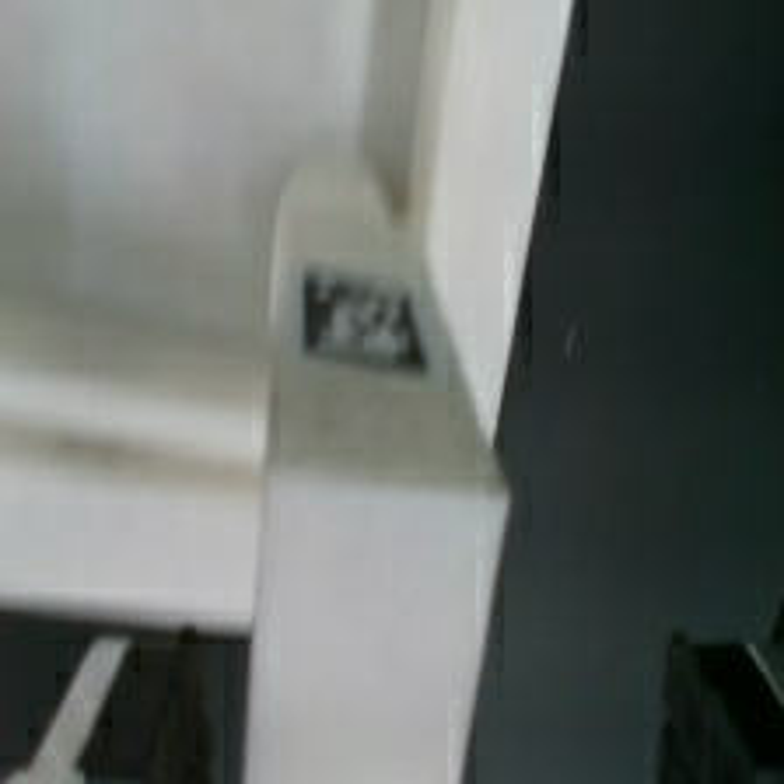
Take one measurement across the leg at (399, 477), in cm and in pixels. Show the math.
Physical size ≈ 3.0 cm
Opposite edges: (268, 470), (502, 483)
Apparent size = √((502 − 268)² + (483 − 470)²) = 234 px
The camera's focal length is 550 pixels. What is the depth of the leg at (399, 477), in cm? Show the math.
Depth = focal length × physical size ÷ apparent size = 550 × 3.0 ÷ 234 = 7.1 cm
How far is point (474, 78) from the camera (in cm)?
12.7
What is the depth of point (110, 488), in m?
0.133
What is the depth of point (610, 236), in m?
0.176
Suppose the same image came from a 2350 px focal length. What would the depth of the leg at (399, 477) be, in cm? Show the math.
Depth = focal length × physical size ÷ apparent size = 2350 × 3.0 ÷ 234 = 30.1 cm
